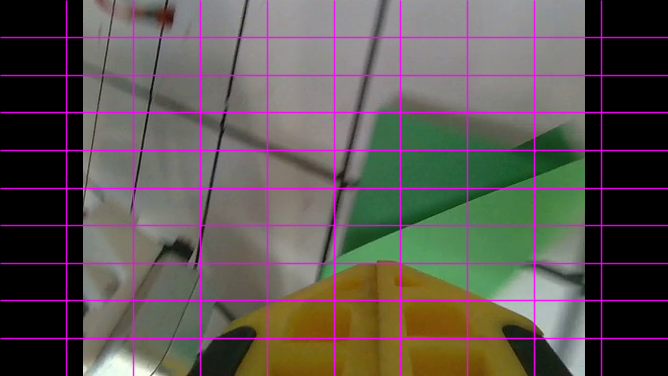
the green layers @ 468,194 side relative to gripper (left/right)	right
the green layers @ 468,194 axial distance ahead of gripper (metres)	0.045
